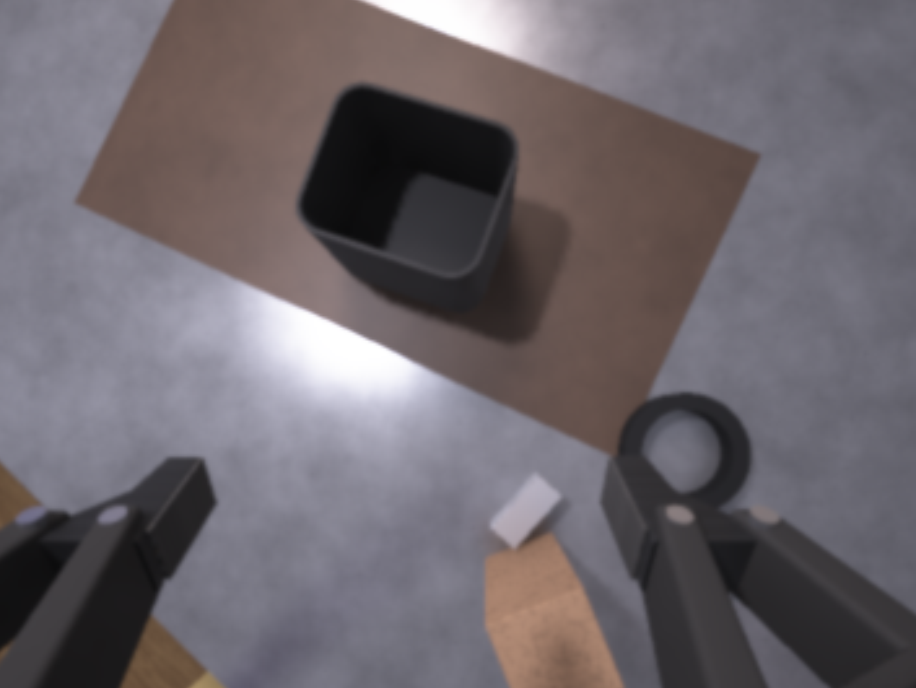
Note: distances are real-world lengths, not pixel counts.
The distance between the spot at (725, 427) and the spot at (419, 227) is 13.2 inches.
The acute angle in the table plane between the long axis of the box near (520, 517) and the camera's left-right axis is 48 degrees.
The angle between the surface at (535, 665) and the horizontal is 0 degrees.
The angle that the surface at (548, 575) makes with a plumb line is 0 degrees.
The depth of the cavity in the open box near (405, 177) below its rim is 4.5 inches.
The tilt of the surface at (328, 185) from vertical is 0 degrees.
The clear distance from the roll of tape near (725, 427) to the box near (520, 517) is 2.4 inches.
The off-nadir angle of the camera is 10 degrees.
